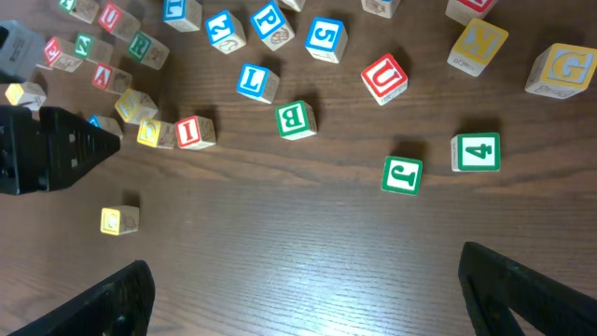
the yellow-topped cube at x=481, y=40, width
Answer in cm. 3.0 centimetres
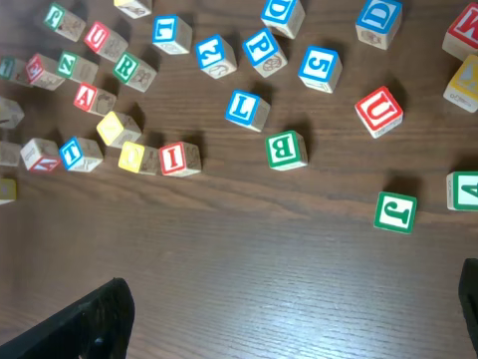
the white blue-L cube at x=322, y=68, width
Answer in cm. 3.7 centimetres
